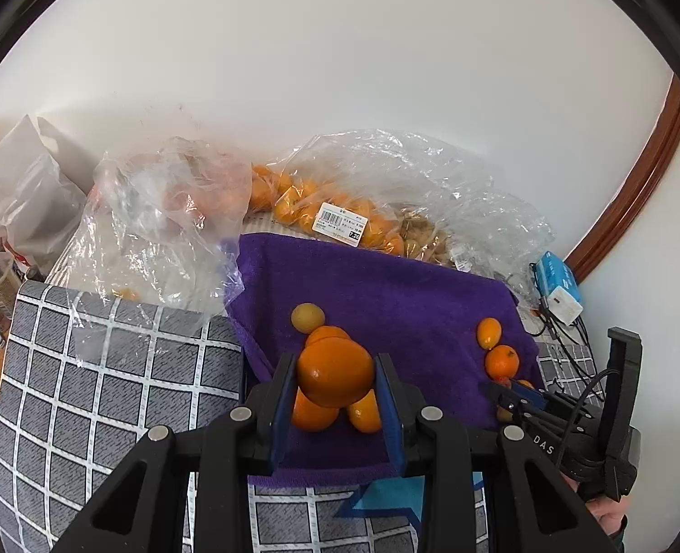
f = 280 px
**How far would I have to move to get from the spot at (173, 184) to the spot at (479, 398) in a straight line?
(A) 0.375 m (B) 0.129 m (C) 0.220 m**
A

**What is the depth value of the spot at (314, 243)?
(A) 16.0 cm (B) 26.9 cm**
B

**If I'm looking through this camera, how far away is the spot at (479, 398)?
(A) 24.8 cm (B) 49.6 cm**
A

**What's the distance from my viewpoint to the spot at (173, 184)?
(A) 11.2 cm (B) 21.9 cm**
B

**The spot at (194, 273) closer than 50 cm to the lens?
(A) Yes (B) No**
A

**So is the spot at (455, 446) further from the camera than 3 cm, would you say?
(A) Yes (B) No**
A

